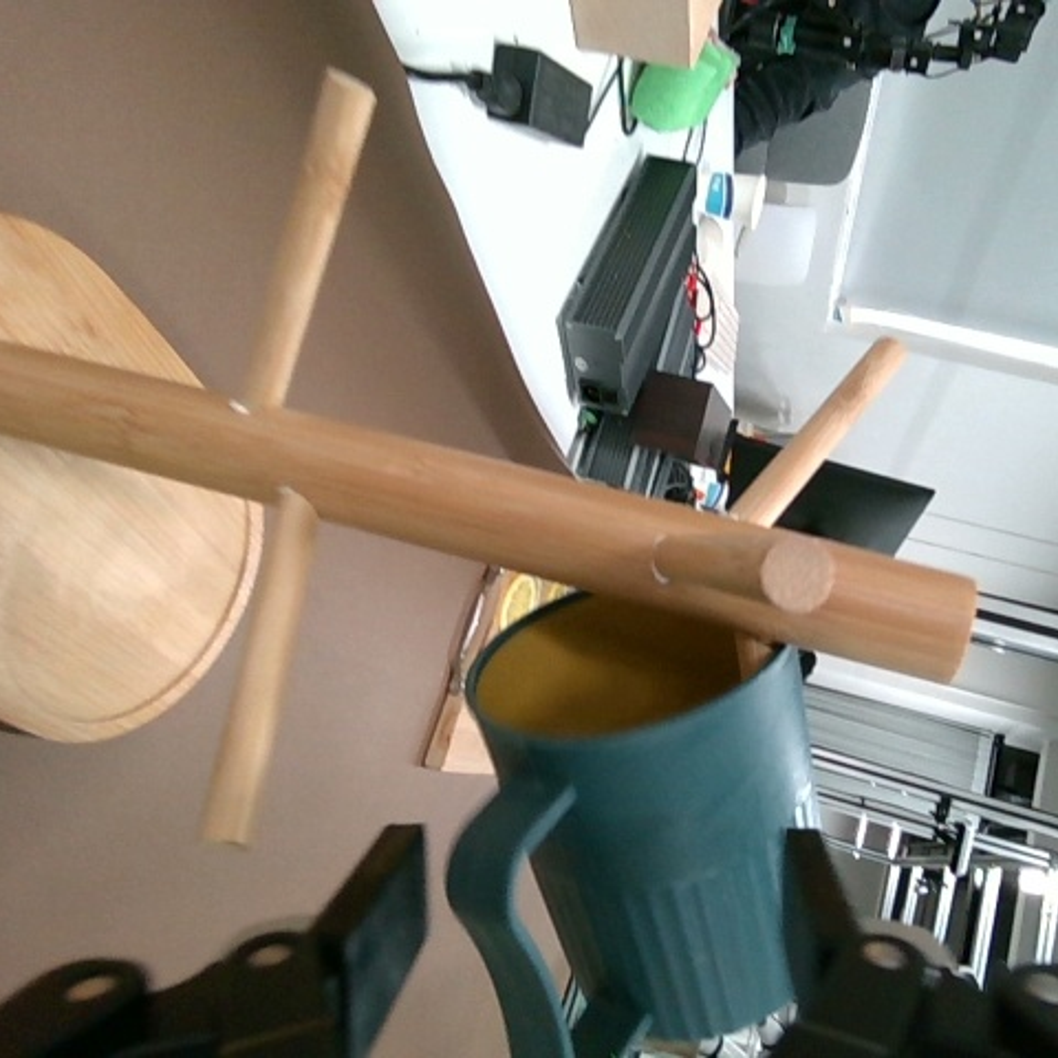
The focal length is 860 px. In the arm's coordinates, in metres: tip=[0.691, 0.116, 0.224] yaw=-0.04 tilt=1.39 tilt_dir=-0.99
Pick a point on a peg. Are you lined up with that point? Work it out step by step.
Peg: at (794, 574)
Where the gripper would land, going straight down: (512, 831)
Offset right in the picture ≈ 0.062 m
Offset up in the picture ≈ 0.016 m
Picture right, in the arm's axes = (cos(yaw), sin(yaw)) = (cos(-0.04), sin(-0.04)) = (0.999, -0.040)
Picture up, in the arm's axes = (-sin(yaw), cos(yaw)) = (0.040, 0.999)
Move = offset right × picture right + offset up × picture up = 0.062 × (0.999, -0.040) + 0.016 × (0.040, 0.999) = (0.063, 0.014) m
Goal = tip + move = (0.691, 0.116) + (0.063, 0.014) = (0.754, 0.130) m
Length of the move = √(0.063² + 0.014²) = 0.065 m
Lined up (within 0.02 m)? 0.065 ≥ 0.02, so no
